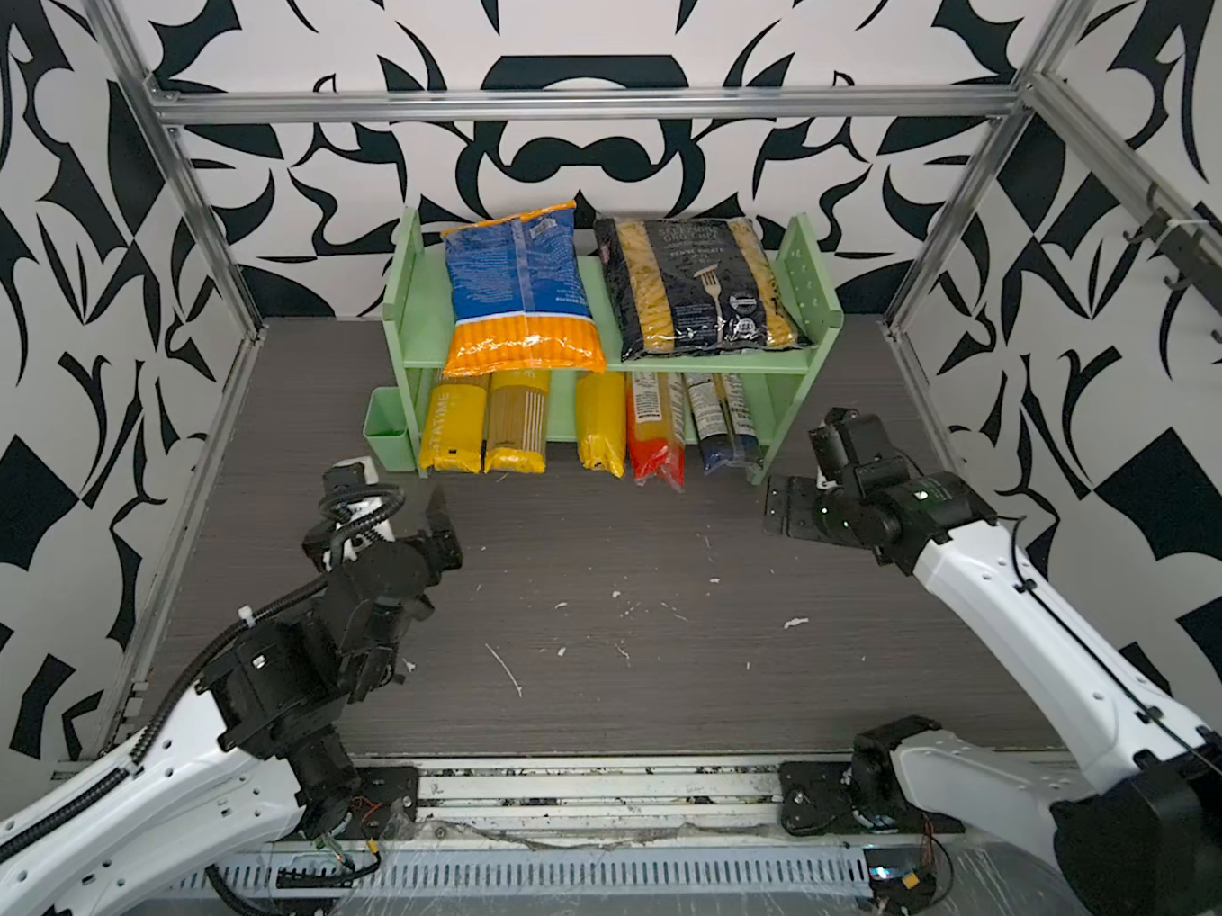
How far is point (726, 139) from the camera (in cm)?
101.5
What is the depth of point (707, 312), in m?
0.781
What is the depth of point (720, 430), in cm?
88.9
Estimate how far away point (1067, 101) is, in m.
0.862
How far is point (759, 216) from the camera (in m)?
1.119
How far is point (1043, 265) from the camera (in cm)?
91.7
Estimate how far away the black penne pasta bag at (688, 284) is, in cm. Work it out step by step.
Endpoints: (605, 289), (772, 279)
Real size ≈ 19.9 cm
Size in the image = √((772 − 605)² + (289 − 279)²) = 167 px
Focal length ≈ 680 px
Depth = focal length × real size ÷ size in the image = 680 × 19.9 ÷ 167 = 81.0 cm
